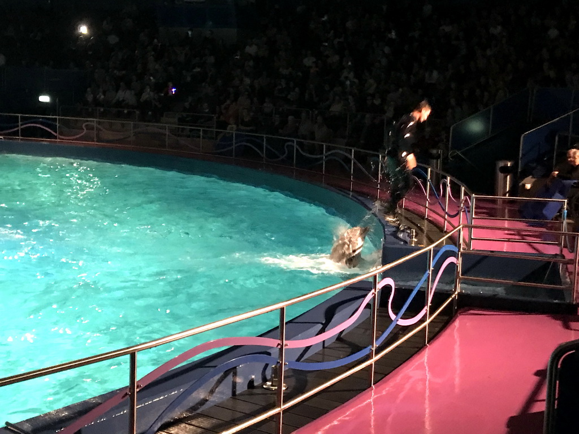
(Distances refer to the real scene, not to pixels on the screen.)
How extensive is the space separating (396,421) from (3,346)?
4.18m

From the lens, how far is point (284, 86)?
1819 centimetres

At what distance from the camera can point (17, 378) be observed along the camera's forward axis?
2.38m

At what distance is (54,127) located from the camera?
1948 centimetres

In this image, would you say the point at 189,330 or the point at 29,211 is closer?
the point at 189,330

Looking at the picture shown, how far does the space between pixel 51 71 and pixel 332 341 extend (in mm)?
19780

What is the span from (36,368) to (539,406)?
4.37 m

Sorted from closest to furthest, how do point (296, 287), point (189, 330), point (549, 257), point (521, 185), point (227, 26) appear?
1. point (189, 330)
2. point (549, 257)
3. point (296, 287)
4. point (521, 185)
5. point (227, 26)

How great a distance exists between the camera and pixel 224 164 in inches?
610

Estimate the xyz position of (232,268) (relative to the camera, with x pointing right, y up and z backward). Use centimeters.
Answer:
(-78, -70, -900)

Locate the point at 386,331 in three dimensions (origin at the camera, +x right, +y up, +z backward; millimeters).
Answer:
(704, -831, -4828)

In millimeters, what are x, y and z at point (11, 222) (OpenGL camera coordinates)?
(-4747, -92, -11336)

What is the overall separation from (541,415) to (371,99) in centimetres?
1265

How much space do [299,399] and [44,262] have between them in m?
6.14

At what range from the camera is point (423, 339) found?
5.72 metres

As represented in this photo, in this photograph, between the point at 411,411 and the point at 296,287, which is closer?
the point at 411,411

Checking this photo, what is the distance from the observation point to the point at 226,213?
40.5 ft

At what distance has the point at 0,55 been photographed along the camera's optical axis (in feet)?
74.7

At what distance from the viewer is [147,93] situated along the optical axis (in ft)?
66.9

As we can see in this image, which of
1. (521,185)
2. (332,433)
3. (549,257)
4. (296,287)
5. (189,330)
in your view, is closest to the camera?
(189,330)

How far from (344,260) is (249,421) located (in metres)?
5.54

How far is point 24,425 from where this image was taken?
3.59m
